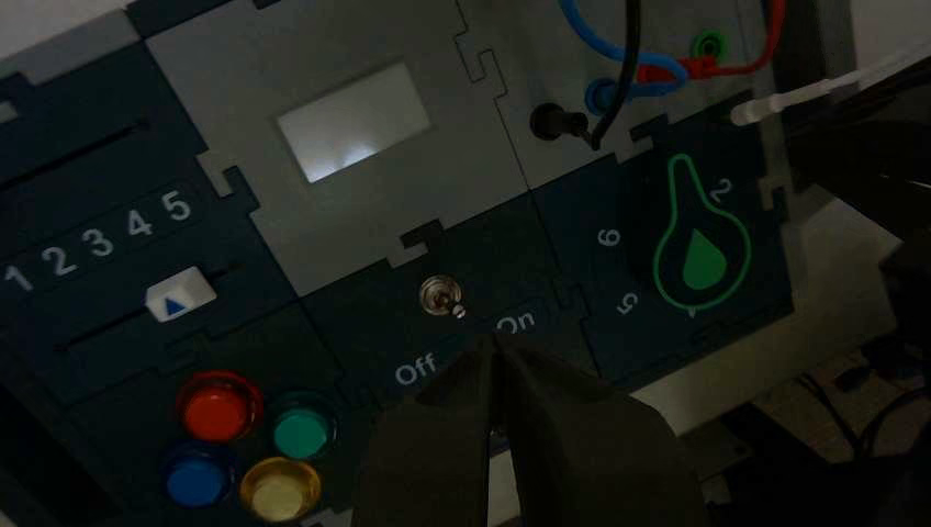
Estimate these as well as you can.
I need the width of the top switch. about 17 millimetres
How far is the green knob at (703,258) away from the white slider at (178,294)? about 187 millimetres
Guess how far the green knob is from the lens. about 178 millimetres
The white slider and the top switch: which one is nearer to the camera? the white slider
